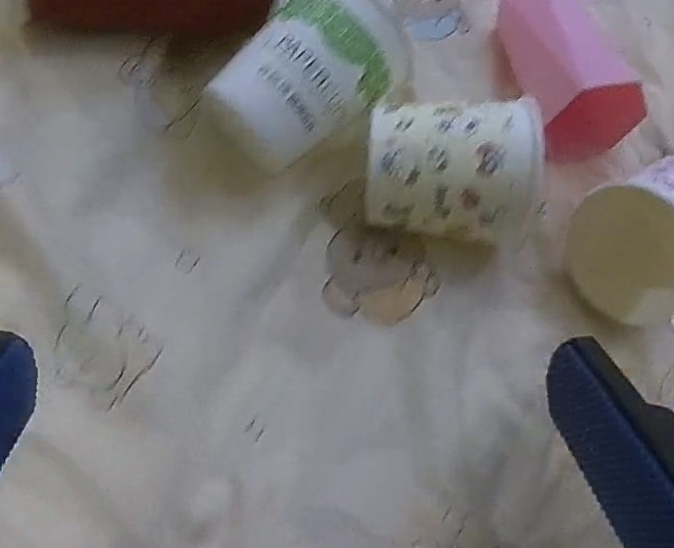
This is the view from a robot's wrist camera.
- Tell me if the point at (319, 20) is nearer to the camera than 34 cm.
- Yes
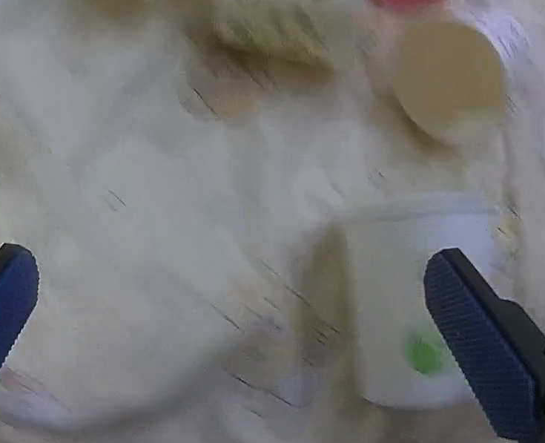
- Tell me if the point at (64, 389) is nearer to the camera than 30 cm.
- Yes
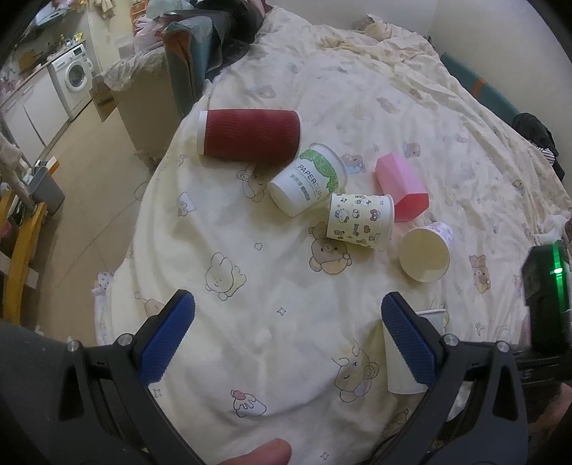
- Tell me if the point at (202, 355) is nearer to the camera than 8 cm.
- No
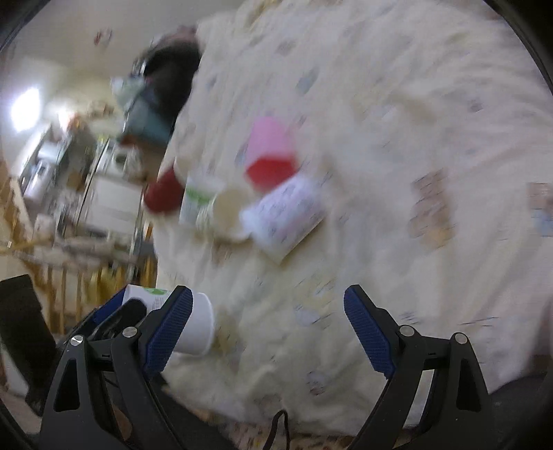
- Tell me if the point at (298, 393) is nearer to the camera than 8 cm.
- No
